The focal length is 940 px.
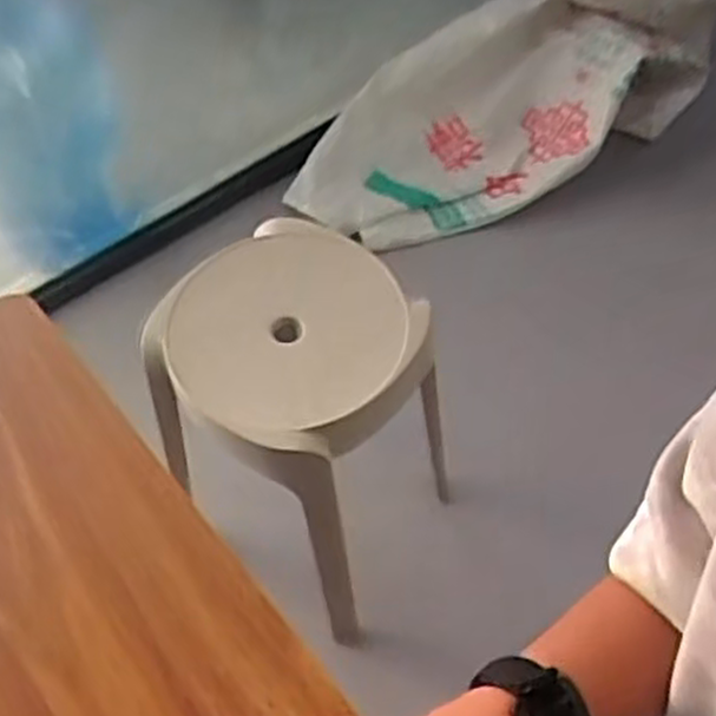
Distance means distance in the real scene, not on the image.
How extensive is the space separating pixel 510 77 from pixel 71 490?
134.4 cm

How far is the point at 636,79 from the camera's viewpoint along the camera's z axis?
162.3 centimetres

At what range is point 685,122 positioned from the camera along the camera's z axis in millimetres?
1761

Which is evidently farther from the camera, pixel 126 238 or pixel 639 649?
pixel 126 238

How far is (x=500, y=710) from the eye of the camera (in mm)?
433

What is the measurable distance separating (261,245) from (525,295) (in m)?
0.740

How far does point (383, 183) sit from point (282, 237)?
0.650 meters

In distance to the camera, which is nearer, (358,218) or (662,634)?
(662,634)

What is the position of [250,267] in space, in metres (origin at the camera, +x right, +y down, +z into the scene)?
(-0.115, -0.097, 1.007)

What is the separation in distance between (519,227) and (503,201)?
0.184 feet

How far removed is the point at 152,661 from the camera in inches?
19.08

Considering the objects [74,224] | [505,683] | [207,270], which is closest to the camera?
[505,683]

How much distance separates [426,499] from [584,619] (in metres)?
1.211

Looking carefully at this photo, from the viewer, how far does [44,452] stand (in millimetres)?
554

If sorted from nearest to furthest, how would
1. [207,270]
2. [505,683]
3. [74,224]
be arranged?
1. [505,683]
2. [207,270]
3. [74,224]

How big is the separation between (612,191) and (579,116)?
6.33 inches

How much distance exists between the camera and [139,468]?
55.2 centimetres

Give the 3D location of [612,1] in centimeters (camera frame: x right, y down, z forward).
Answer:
(45.6, -63.7, 172.6)

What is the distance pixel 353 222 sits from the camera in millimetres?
1633

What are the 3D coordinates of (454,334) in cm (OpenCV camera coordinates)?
(16.6, -4.0, 162.4)

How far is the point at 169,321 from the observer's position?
0.971 meters

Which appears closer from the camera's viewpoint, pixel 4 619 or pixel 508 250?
pixel 4 619

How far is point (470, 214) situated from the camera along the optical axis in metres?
1.654
